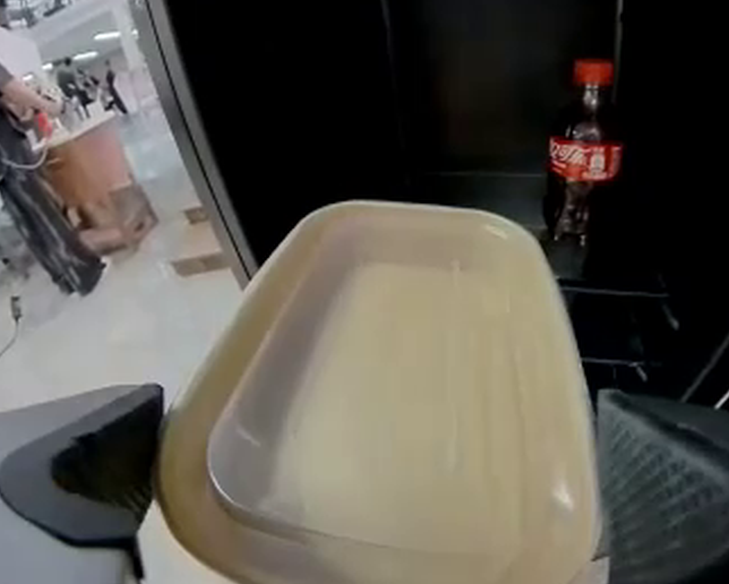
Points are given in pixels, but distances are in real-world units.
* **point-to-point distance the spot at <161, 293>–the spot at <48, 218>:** 0.7 m.
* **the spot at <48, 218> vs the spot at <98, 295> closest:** The spot at <48, 218>.
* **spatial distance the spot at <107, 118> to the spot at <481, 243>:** 2.5 m.
